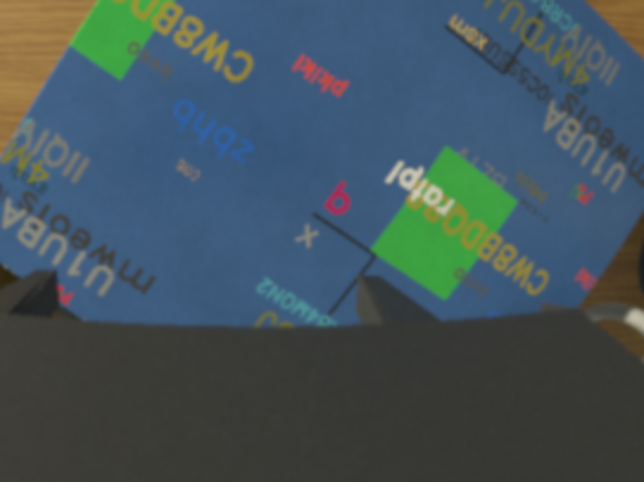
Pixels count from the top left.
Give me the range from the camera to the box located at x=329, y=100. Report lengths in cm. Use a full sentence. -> In this image, the depth of the box located at x=329, y=100 is roughly 21.0 cm.
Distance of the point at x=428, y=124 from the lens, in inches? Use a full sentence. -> The point at x=428, y=124 has a depth from the camera of 8.6 in.
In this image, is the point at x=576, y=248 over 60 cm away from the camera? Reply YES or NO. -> NO
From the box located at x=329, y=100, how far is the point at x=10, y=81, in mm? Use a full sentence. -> The real-world distance between the box located at x=329, y=100 and the point at x=10, y=81 is approximately 184 mm.
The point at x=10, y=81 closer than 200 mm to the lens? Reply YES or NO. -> NO
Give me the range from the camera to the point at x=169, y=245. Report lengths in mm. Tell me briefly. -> The point at x=169, y=245 sits 218 mm from the camera.
